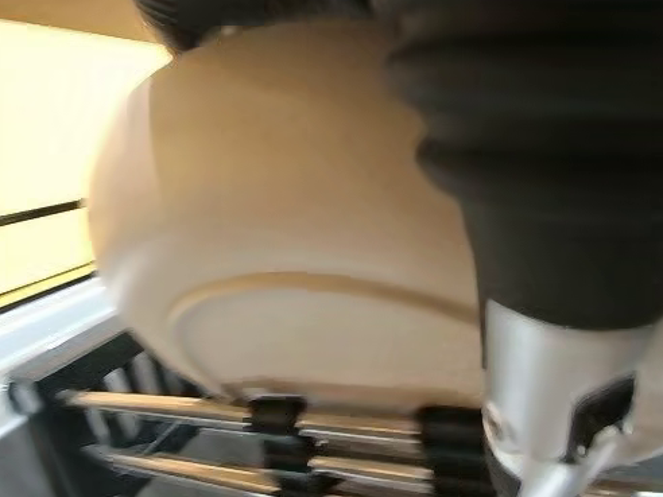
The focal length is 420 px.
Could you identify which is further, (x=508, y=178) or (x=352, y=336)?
(x=352, y=336)

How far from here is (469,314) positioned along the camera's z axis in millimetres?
79

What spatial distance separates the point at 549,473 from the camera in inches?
2.87

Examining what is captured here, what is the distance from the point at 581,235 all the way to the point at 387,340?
0.047 m

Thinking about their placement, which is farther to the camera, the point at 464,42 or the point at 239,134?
the point at 239,134

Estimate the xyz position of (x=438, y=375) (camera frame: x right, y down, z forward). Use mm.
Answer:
(23, 28, 94)

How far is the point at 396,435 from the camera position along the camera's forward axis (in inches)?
4.07

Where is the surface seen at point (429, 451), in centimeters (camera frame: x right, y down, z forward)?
(2.3, 4.8, 10.2)

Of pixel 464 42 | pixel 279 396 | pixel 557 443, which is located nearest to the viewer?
pixel 464 42

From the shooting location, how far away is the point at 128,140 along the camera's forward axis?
8.2 centimetres

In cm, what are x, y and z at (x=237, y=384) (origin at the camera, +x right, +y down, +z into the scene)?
(-2.5, 3.6, 11.0)

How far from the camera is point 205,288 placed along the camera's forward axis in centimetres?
8.4

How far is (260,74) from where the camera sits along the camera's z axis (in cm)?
7.4

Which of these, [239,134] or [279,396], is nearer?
[239,134]

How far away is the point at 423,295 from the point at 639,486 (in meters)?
0.072

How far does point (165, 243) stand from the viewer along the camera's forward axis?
0.079 metres

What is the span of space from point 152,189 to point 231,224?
0.017 m

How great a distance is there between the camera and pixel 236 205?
3.01 inches

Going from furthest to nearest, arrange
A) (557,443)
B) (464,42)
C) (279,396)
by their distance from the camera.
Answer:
1. (279,396)
2. (557,443)
3. (464,42)

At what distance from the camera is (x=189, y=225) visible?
0.251 feet

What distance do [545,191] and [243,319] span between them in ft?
0.207

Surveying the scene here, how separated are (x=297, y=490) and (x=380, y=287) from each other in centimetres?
7.7

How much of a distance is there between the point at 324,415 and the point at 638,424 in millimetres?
67
